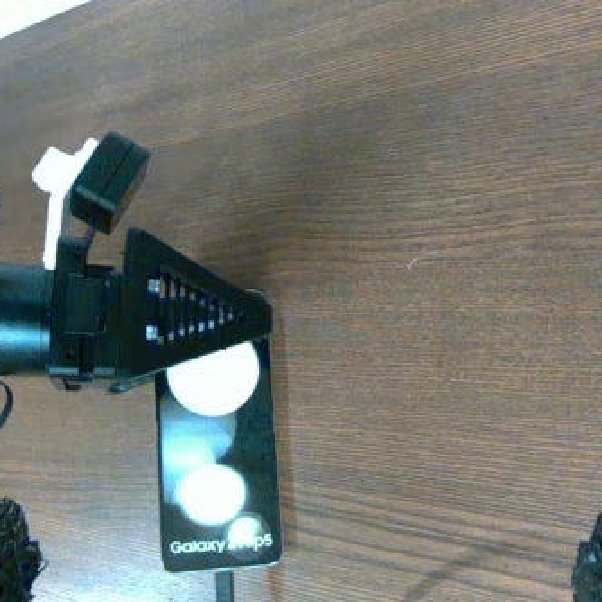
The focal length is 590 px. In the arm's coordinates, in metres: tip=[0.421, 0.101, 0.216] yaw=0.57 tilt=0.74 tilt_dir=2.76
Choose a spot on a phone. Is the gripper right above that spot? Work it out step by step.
Phone: pixel (220, 514)
Going straight down, the gripper lands at: (522, 454)
Error right in the image ~ -0.178 m
Error up in the image ~ -0.043 m
Image right, in the arm's axes = (cos(yaw), sin(yaw)) = (cos(0.57), sin(0.57)) = (0.842, 0.540)
Image up, in the arm's axes = (-sin(yaw), cos(yaw)) = (-0.540, 0.842)
Move = error right * image right + error up * image up = -0.178 * (0.842, 0.540) + (-0.043) * (-0.540, 0.842) = (-0.127, -0.132) m
Target = tip + move = (0.421, 0.101) + (-0.127, -0.132) = (0.294, -0.031) m
Length of the move = sqrt((-0.127)**2 + (-0.132)**2) = 0.183 m
Lined up (within 0.02 m)? 0.183 >= 0.02, so no
